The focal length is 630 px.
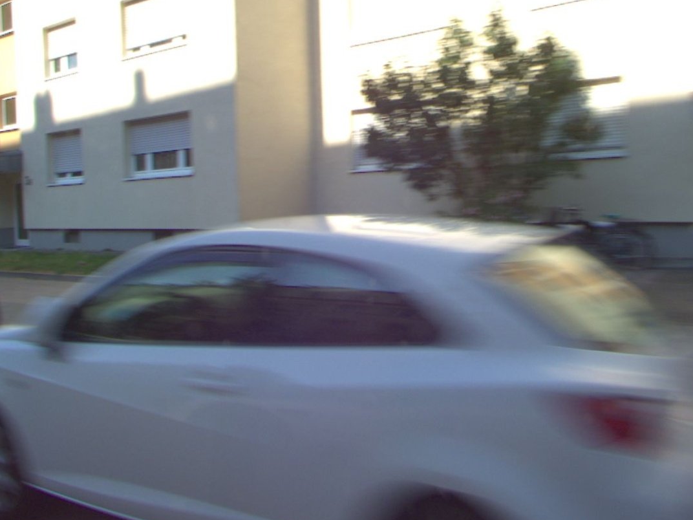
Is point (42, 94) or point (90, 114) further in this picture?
point (42, 94)

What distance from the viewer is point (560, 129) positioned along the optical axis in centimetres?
1181

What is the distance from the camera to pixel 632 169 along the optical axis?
1100 cm

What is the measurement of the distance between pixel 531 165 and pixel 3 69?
16.9m

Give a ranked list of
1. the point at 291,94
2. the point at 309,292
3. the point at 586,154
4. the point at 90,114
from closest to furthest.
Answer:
1. the point at 309,292
2. the point at 586,154
3. the point at 291,94
4. the point at 90,114

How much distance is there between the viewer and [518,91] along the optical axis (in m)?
9.86

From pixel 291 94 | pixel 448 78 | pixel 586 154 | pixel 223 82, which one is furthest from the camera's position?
pixel 291 94

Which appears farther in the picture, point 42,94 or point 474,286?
point 42,94

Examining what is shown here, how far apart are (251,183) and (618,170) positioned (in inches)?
284

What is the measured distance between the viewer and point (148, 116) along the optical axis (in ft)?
48.5

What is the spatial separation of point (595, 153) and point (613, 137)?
429mm

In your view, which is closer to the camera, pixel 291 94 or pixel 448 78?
pixel 448 78

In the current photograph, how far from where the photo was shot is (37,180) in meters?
17.8

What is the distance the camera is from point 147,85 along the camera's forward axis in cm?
1471

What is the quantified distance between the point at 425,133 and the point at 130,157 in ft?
28.5

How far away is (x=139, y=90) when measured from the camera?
14.9 m

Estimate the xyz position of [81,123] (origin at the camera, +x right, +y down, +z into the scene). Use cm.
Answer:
(-688, -341, 1635)

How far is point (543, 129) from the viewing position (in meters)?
9.75

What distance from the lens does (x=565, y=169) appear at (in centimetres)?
979

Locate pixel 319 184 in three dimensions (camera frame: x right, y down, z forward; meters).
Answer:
(-0.66, -1.72, 15.13)

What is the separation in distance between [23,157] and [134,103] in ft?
17.1

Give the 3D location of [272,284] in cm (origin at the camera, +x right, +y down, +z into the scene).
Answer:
(-27, 9, 236)

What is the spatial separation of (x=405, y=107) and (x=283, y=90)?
465 cm
